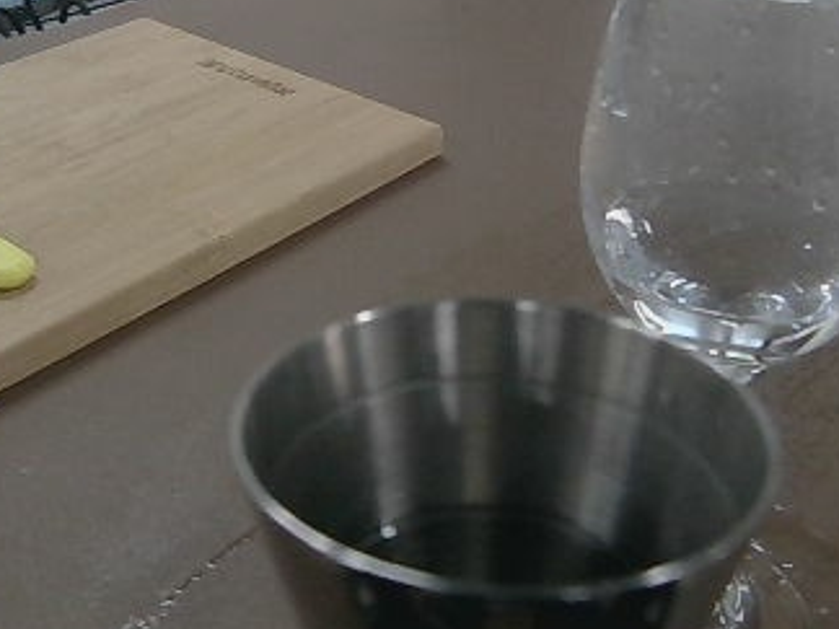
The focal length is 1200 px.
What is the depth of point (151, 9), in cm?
80.2
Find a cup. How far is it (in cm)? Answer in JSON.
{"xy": [508, 493], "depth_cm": 20.7}
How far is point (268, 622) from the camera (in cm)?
34.3
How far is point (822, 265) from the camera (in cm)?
25.2
